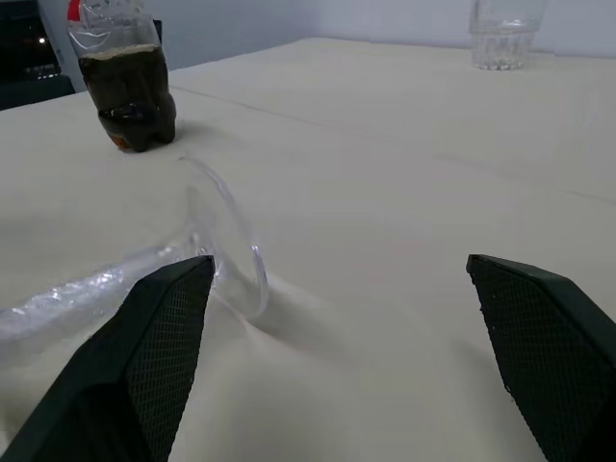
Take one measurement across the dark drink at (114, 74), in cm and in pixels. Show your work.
Physical size ~ 6.4 cm
Endpoints: (84, 80), (166, 64)
Size in pixels = sqrt((166 - 84)**2 + (80 - 64)**2) = 84 px
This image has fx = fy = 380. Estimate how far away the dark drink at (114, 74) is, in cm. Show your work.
Distance = focal length * physical size / size in pixels = 380 * 6.4 / 84 = 29.0 cm
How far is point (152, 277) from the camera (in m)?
0.077
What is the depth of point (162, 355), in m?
0.067
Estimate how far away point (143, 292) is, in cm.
7.2
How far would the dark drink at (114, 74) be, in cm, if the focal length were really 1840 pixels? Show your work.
Distance = focal length * physical size / size in pixels = 1840 * 6.4 / 84 = 140.2 cm
